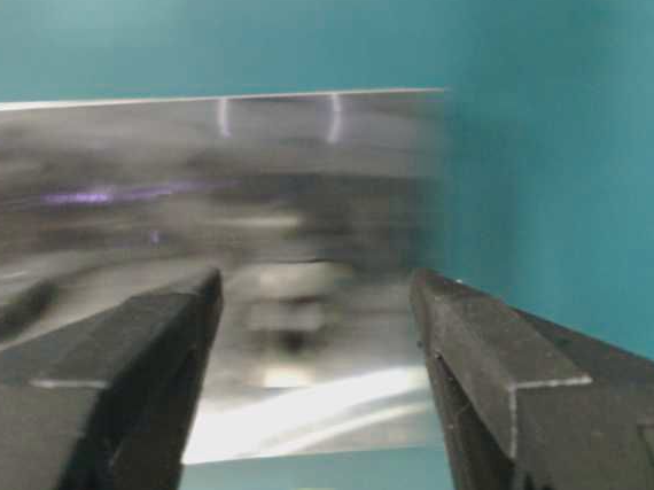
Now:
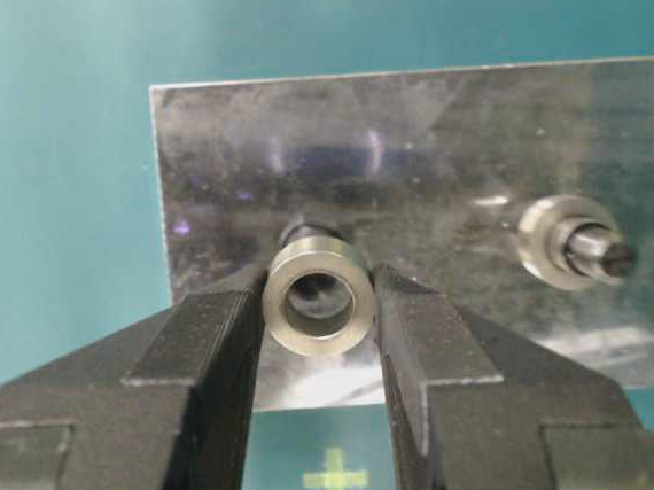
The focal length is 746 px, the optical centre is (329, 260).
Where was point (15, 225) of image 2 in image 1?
out of view
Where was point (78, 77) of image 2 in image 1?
out of view
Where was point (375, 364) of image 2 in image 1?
hidden
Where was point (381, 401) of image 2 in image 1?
hidden
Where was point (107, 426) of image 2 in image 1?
on the gripper
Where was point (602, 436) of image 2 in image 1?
on the gripper
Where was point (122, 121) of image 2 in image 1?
out of view
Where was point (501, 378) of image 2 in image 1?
on the gripper
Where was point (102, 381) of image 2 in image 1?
on the gripper
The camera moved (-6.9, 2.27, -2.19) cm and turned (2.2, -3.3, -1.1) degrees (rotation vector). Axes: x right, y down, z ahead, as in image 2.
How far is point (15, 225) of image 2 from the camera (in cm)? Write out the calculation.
Match in image 1: out of view, so can't triangulate
Estimated depth ~ 24.7 cm
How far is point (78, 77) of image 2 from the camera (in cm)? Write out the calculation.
Match in image 1: out of view, so can't triangulate
Estimated depth ~ 24.1 cm
